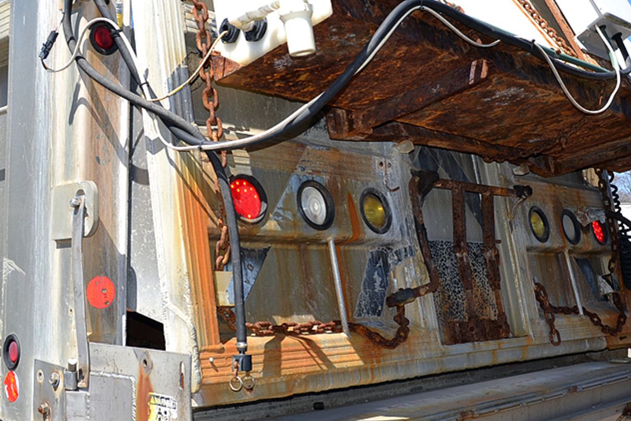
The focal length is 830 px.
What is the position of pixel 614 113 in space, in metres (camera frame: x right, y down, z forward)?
(1.11, -0.36, 3.04)

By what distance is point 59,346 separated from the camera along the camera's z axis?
226 cm

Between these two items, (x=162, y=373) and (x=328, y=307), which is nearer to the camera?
(x=162, y=373)

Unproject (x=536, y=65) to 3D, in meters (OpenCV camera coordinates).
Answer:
(0.71, -0.47, 2.64)

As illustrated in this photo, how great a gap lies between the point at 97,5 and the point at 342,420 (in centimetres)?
135

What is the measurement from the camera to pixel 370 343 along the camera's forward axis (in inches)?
105

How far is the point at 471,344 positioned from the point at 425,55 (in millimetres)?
1236

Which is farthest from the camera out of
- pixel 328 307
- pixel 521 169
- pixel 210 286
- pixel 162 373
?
pixel 521 169

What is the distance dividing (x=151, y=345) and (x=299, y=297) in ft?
1.62

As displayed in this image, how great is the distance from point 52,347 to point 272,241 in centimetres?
70

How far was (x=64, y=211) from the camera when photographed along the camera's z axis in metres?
2.29

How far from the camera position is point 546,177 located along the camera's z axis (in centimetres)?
382

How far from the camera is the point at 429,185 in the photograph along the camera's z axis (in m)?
3.12

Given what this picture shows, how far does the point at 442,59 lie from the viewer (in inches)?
93.6

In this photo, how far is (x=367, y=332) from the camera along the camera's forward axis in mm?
2682

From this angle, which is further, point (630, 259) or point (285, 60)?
point (630, 259)

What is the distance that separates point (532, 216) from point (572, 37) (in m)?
0.89

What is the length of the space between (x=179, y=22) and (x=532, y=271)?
2.00m

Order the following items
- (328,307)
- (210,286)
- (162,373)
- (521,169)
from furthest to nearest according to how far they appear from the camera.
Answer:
(521,169) → (328,307) → (210,286) → (162,373)

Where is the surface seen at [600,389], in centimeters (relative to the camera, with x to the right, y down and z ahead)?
(119, 75, 343)

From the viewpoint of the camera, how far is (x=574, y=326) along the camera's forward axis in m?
3.68

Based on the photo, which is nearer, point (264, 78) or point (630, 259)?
point (264, 78)

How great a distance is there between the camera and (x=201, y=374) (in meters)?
2.14
